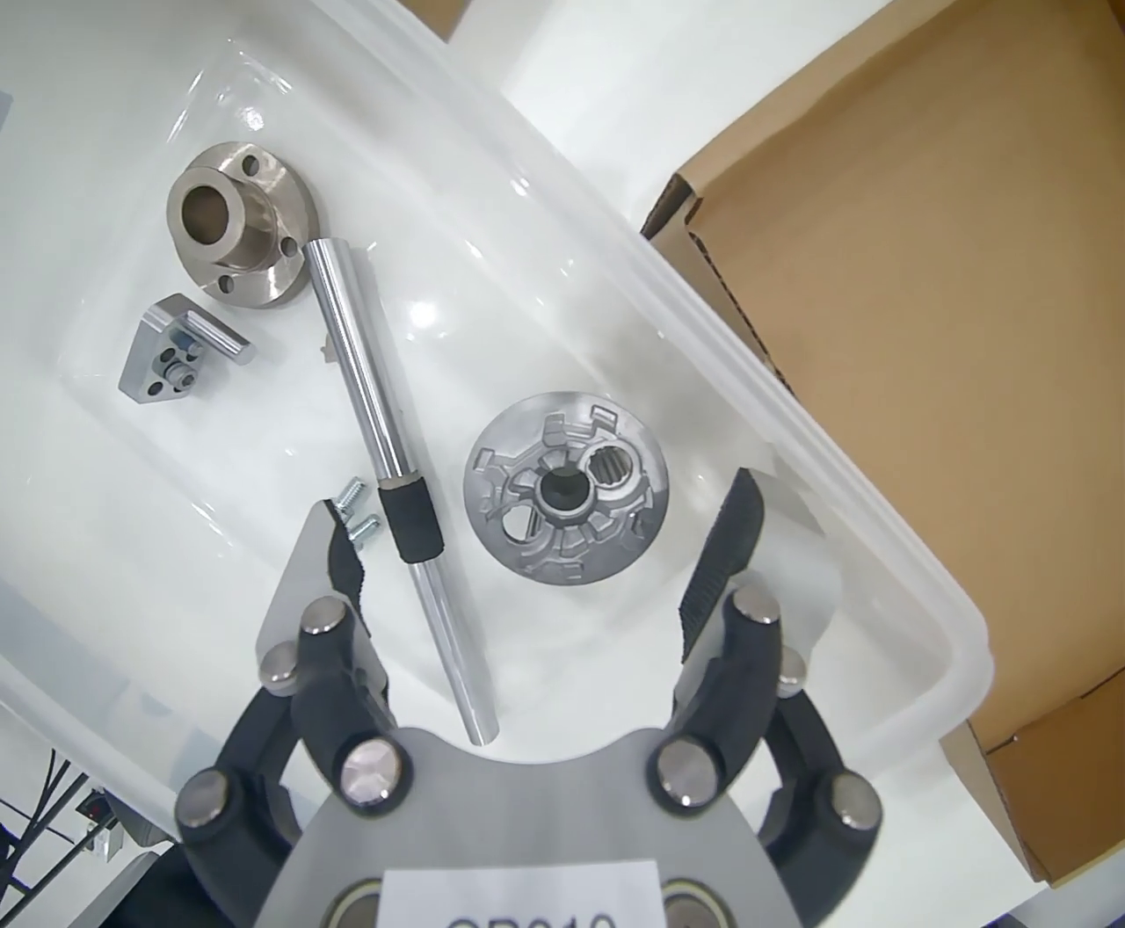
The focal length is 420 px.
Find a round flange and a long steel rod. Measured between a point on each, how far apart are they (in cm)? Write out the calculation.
Round flange: at (240, 211), depth: about 13.6 cm
Long steel rod: at (326, 256), depth: about 15.1 cm
Offset in the image plane: about 2.5 cm
Depth offset = 15.1 - 13.6 = 1.5 cm
Total distance = sqrt(offset in the image plane^2 + depth offset^2) = sqrt(2.5^2 + 1.5^2) = 2.9 cm
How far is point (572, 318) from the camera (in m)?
0.162
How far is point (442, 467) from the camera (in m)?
0.181
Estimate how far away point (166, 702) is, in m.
0.226
